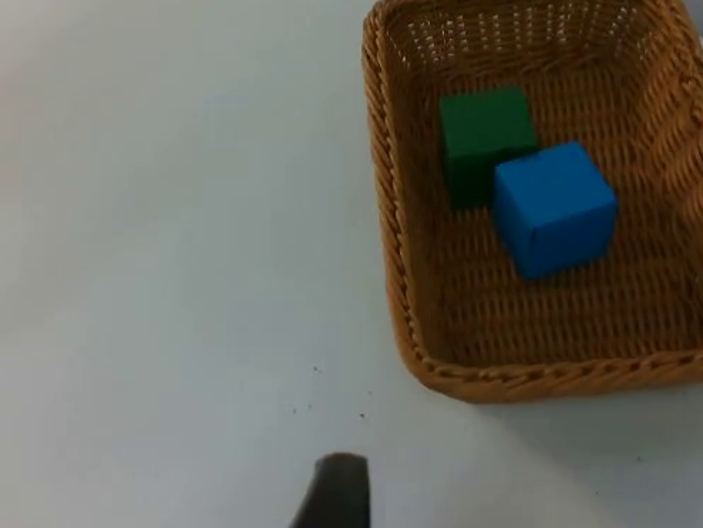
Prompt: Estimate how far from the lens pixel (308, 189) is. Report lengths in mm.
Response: 571 millimetres

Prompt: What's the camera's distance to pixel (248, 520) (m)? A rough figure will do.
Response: 0.45 metres

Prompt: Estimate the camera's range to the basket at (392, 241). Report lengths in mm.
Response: 464 millimetres

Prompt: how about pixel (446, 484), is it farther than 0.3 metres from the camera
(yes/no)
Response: yes

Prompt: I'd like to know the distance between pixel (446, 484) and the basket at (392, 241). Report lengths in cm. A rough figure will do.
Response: 13 centimetres

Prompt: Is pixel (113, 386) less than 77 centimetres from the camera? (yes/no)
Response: yes

